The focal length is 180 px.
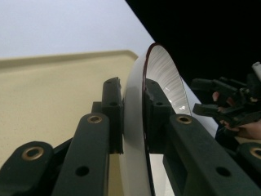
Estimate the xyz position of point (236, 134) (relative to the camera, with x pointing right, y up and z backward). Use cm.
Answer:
(22.1, -7.6, -38.3)

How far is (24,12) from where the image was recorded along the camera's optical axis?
23.1cm

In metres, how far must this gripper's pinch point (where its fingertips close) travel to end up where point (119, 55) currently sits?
0.246

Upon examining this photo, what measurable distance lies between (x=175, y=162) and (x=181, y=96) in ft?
0.496

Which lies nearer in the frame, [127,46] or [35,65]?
[35,65]

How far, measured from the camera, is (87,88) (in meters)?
0.236

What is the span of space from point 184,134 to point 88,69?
0.214 meters

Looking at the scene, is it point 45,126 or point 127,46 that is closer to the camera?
point 45,126

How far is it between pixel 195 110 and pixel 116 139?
28.6cm

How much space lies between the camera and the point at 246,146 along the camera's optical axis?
0.215 ft

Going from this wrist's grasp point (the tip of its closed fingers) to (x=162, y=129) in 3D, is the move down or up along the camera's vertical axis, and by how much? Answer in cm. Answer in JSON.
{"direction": "down", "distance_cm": 2.0}

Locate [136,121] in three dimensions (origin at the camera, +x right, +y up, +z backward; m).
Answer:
(0.003, -0.012, -0.091)

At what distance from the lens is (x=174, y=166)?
0.074m

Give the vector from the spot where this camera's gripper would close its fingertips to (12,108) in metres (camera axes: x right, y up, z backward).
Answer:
(-0.104, -0.014, -0.045)

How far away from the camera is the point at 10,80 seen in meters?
0.165

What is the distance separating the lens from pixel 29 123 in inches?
6.22

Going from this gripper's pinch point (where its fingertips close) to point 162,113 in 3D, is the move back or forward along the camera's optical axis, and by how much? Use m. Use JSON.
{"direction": "back", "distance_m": 0.024}

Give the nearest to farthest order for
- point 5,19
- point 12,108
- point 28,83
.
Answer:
point 12,108, point 28,83, point 5,19

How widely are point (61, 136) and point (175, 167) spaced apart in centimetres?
13.4

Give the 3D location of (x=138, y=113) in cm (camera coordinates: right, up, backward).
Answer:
(0.4, -0.8, -9.2)

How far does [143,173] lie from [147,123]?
2.3 centimetres

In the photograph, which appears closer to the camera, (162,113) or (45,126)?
(162,113)

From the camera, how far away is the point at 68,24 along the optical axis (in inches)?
11.46

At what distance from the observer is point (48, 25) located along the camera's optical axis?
253 millimetres

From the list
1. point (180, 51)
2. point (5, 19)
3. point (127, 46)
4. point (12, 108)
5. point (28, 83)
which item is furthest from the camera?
point (180, 51)

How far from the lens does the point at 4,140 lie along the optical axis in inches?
5.35

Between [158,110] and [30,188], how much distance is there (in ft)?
0.189
